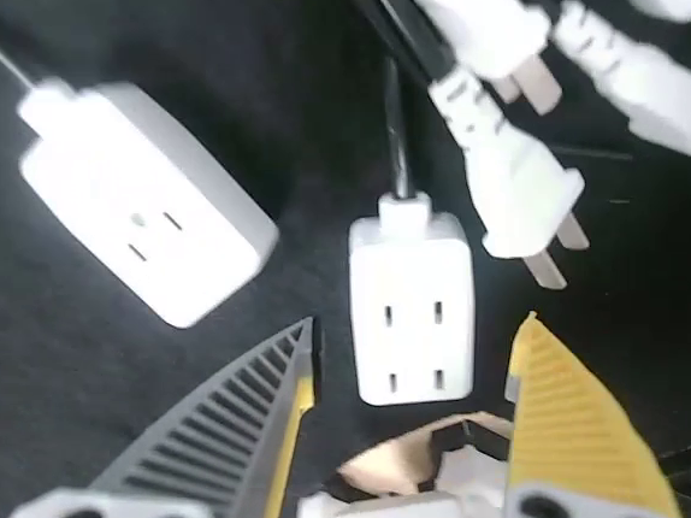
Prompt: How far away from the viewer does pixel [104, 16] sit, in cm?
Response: 11.6cm

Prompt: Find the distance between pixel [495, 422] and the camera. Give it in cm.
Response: 18.0cm

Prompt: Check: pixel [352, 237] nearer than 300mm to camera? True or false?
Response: true

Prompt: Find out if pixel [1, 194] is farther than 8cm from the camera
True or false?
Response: true

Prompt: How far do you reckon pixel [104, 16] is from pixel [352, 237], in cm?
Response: 7.3cm

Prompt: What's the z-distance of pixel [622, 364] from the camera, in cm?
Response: 16.9cm

